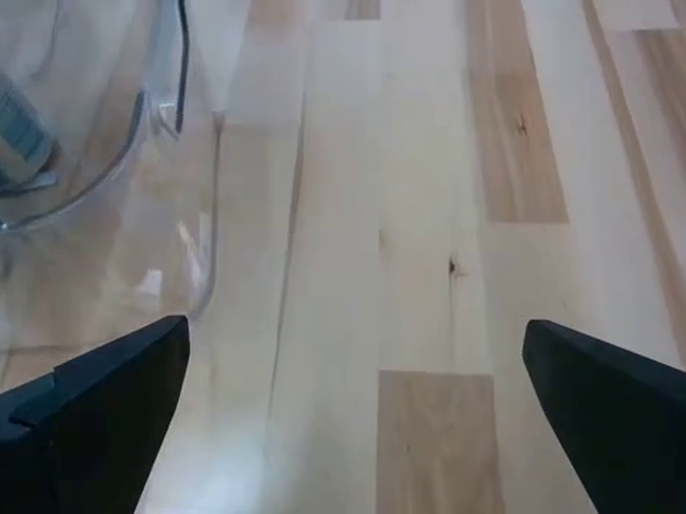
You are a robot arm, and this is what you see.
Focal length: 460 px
What depth does the camera see the point at [502, 166] at? Give it in cm. Digits only.
Answer:
24.3
How much farther into the scene does the point at [442, 319] lie than the point at [147, 491]? Give it in cm. Digits only.
Answer:
3.1
Distance, the point at [502, 166] to the point at [225, 177]? Give it in cm. Digits only.
Answer:
14.4
How far away does the point at [645, 407] sit from the point where this was shot? Give it in cm. Digits only.
Answer:
7.5
Please compare the point at [225, 177] and the point at [493, 360] and say which is nearer to the camera.
Answer:
point at [493, 360]
I want to know how far the point at [659, 62] is from the camera. Give it in cm. Digits only.
Answer:
27.5
